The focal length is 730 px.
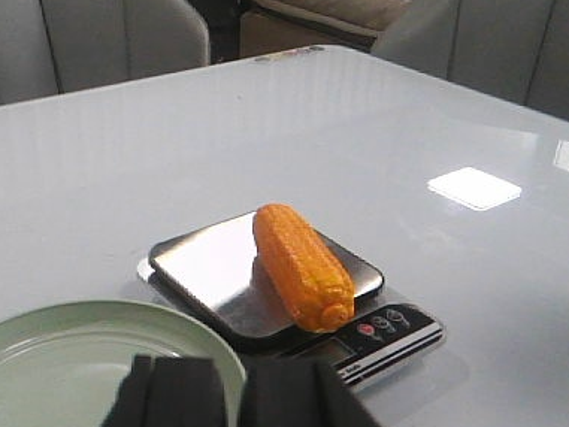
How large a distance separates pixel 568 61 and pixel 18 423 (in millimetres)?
1060

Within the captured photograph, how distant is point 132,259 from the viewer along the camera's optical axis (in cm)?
61.5

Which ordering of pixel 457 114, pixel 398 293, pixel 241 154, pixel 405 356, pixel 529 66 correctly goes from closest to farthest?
pixel 405 356
pixel 398 293
pixel 241 154
pixel 457 114
pixel 529 66

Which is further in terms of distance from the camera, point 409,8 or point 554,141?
point 409,8

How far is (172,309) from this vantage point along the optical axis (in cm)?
49.9

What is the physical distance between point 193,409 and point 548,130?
910 mm

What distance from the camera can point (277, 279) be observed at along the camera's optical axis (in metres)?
0.50

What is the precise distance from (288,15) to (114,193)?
1.31 metres

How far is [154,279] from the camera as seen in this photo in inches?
21.22

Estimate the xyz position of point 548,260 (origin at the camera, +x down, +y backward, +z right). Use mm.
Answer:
(41, -658, 229)

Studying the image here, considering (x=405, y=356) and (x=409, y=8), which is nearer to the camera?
(x=405, y=356)

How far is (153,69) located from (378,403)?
0.92 metres

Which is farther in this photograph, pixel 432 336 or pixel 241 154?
pixel 241 154

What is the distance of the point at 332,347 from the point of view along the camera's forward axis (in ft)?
1.61

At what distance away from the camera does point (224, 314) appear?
1.608 ft

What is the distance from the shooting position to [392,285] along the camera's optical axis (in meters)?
0.61

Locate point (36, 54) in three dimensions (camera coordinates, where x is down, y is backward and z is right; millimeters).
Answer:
(-265, -1210, -413)

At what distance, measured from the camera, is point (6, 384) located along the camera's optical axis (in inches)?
17.91

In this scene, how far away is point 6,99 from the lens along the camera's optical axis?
117.7 cm

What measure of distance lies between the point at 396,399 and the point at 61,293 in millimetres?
267

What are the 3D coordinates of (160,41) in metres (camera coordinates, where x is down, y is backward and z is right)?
(-0.295, -1.253, -0.212)

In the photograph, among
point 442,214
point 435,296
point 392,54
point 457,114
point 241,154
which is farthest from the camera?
point 392,54

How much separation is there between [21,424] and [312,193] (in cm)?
39.4
